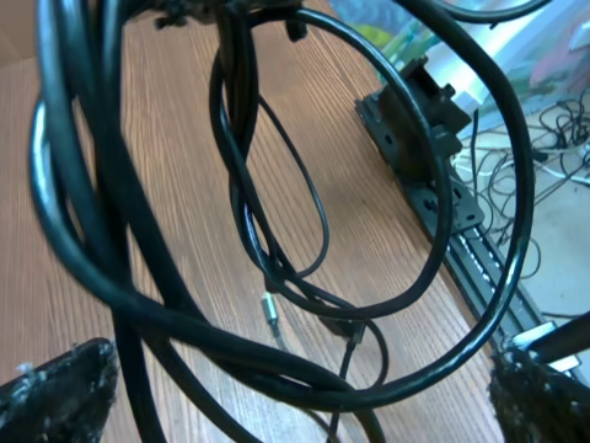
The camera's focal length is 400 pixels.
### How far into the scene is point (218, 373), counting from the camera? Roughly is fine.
About 18 inches

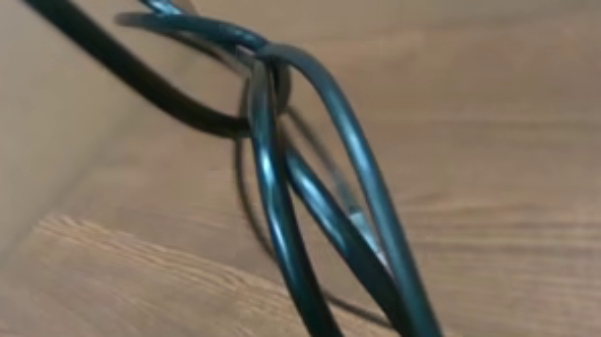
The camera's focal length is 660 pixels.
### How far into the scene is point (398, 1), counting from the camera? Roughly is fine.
About 32 inches

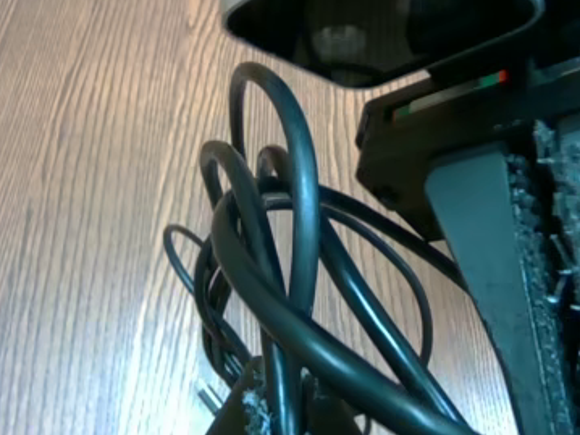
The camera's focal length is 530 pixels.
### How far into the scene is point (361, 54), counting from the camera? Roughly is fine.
About 4 inches

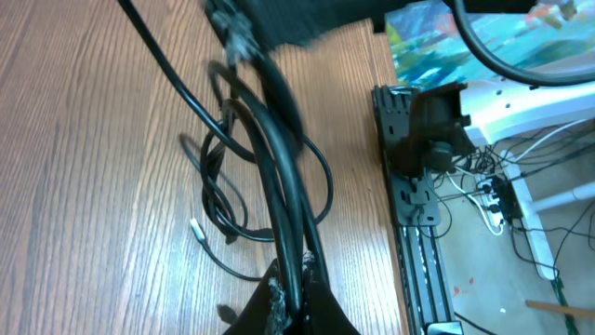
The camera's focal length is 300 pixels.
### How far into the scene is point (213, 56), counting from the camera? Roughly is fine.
About 20 inches

